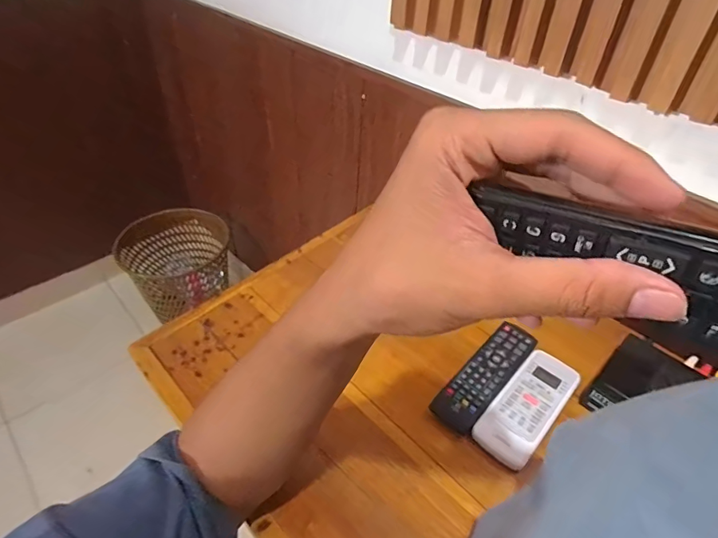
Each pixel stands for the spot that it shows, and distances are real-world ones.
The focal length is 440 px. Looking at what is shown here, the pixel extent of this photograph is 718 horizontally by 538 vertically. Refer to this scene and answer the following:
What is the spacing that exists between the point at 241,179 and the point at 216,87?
0.316 metres

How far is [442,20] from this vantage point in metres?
0.583

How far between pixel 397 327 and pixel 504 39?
49.4 cm

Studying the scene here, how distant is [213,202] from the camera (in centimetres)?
152.6

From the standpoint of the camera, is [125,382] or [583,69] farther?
[125,382]

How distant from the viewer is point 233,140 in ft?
4.753

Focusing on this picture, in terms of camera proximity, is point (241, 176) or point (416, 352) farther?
point (241, 176)

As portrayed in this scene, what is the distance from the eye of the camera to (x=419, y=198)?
168mm

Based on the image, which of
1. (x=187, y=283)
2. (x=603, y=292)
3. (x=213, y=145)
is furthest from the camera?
(x=213, y=145)

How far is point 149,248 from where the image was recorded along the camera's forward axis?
1.361m

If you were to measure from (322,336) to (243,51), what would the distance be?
4.437 ft

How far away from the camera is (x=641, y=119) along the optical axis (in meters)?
0.467

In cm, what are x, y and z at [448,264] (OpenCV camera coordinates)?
(3.3, -0.2, 16.3)

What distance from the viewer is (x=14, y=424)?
1217 millimetres

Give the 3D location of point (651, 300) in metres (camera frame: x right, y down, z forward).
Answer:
(0.094, 0.010, 0.142)

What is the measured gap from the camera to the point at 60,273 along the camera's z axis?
4.637 ft

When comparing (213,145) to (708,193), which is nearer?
(708,193)

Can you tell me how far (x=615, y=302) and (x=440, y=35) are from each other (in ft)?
1.817

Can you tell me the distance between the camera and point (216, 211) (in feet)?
5.019

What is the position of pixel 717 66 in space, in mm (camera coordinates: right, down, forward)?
(333, -188, 408)

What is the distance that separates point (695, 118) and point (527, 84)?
0.187 meters

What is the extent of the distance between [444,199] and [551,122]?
4.5 cm

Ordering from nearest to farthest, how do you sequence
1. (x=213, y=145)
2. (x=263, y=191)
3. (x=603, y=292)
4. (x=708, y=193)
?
(x=603, y=292), (x=708, y=193), (x=213, y=145), (x=263, y=191)
